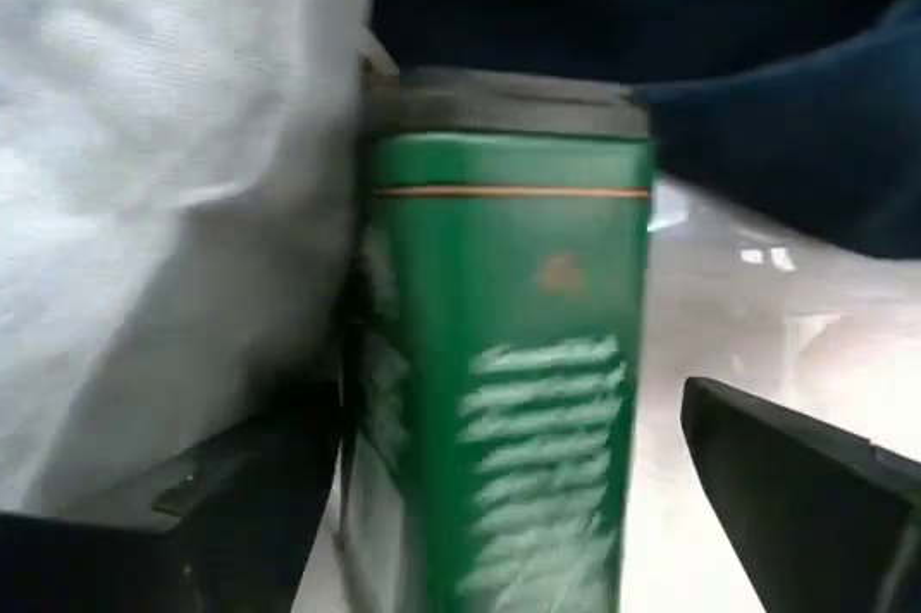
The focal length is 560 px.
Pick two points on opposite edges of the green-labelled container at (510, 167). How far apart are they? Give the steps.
Real span ≈ 4.0 cm
Edges: (358, 337), (637, 356)
Span in pixels = √((637 − 358)² + (356 − 337)²) = 280 px
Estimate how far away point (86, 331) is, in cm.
7.2
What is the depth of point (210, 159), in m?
0.07
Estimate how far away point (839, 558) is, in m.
0.07
